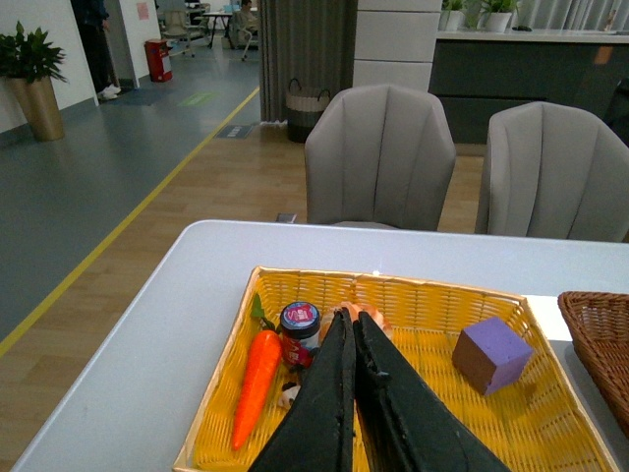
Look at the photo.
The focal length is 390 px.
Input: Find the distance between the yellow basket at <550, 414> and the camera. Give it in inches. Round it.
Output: 17 inches
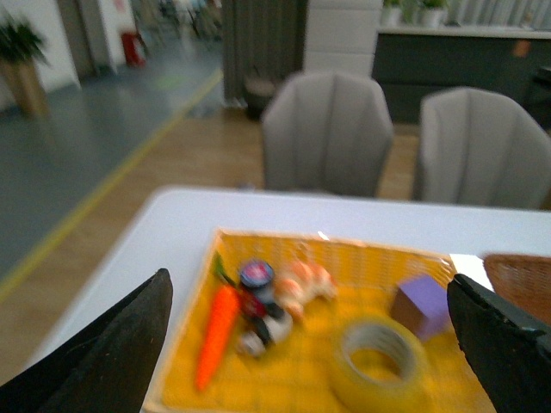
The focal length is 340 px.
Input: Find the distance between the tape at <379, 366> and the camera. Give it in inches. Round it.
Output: 16 inches
